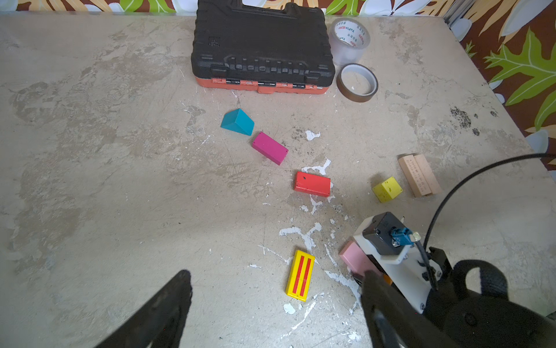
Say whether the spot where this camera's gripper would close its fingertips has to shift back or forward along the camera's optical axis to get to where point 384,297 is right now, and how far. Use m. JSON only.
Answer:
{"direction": "back", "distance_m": 0.017}

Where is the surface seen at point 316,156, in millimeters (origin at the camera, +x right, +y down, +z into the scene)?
(75, -27, 368)

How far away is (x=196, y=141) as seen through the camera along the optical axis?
341 millimetres

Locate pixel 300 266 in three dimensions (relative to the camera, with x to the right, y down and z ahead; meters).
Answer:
(0.034, 0.128, 0.284)

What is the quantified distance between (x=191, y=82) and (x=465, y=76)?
693mm

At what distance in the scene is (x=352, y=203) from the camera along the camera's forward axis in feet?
1.137

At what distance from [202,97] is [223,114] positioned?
0.053 metres

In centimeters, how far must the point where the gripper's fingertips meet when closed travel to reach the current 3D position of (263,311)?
22.0

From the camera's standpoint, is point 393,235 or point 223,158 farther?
point 223,158

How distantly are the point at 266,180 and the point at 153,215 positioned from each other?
0.585ft

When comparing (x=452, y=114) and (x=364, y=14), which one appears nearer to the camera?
(x=452, y=114)

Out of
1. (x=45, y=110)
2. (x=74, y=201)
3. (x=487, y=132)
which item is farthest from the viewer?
(x=487, y=132)

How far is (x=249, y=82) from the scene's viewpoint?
0.365 meters

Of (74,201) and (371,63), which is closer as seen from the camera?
(74,201)

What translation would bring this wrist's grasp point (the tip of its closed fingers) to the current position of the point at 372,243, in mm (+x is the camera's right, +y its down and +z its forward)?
(105, 22, 119)

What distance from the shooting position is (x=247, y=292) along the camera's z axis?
10.85 inches

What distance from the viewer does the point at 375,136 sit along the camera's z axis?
1.332ft

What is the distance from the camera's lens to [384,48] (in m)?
0.512

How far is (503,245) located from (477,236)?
0.171ft

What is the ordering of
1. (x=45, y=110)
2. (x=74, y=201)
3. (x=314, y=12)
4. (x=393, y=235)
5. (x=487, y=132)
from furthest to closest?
(x=487, y=132) > (x=314, y=12) > (x=45, y=110) > (x=74, y=201) > (x=393, y=235)

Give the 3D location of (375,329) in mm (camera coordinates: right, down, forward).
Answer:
(42, 63, 84)

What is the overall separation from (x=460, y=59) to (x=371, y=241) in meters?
0.647

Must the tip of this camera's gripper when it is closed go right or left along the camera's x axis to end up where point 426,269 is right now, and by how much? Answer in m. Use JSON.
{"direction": "right", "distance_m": 0.156}

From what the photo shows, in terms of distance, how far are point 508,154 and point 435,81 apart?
0.733ft

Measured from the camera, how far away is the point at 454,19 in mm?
633

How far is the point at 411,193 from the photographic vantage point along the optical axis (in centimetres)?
37.3

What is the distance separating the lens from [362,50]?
435 mm
